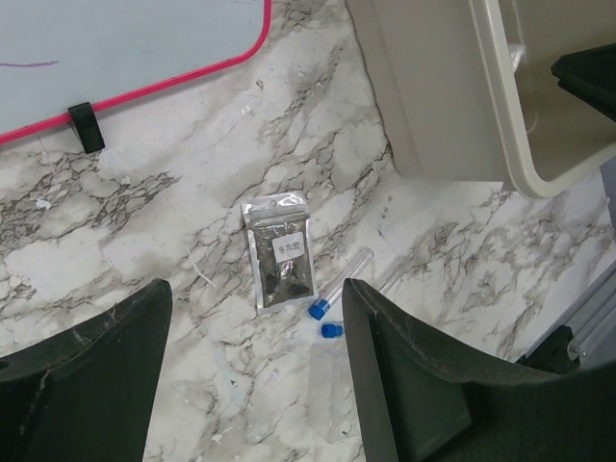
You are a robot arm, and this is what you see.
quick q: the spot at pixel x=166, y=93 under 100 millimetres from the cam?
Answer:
No.
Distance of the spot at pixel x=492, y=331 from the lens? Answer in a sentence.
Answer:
In camera coordinates, the spot at pixel x=492, y=331 has a depth of 50.7 centimetres.
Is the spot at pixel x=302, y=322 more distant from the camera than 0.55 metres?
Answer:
No.
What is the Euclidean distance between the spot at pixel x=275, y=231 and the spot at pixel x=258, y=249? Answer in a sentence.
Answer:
The real-world distance between the spot at pixel x=275, y=231 and the spot at pixel x=258, y=249 is approximately 2.1 centimetres.
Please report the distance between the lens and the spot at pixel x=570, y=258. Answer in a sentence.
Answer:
The z-distance from the camera to the spot at pixel x=570, y=258 is 58.8 centimetres.
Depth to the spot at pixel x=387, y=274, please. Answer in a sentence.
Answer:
The range from the camera to the spot at pixel x=387, y=274 is 41.6 centimetres.
